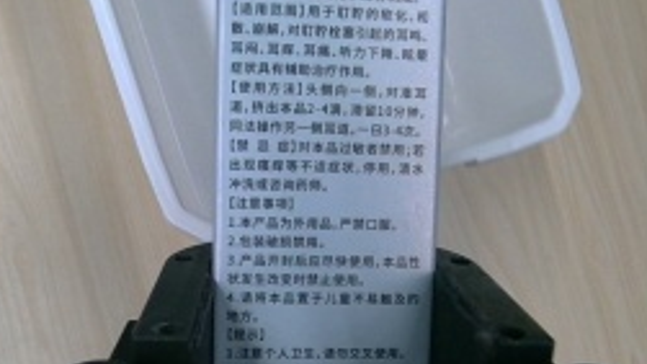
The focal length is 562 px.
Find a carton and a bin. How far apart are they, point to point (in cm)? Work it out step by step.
Carton: pixel (320, 182), depth ≈ 9.0 cm
Bin: pixel (127, 52), depth ≈ 20.8 cm
Gap in the image plane ≈ 8.5 cm
Depth gap = 20.8 - 9.0 = 11.8 cm
Straight-line distance = √(gap in the image plane² + depth gap²) = √(8.5² + 11.8²) = 14.5 cm
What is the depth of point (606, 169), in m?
0.371
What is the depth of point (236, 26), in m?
0.088
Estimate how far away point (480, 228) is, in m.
0.362
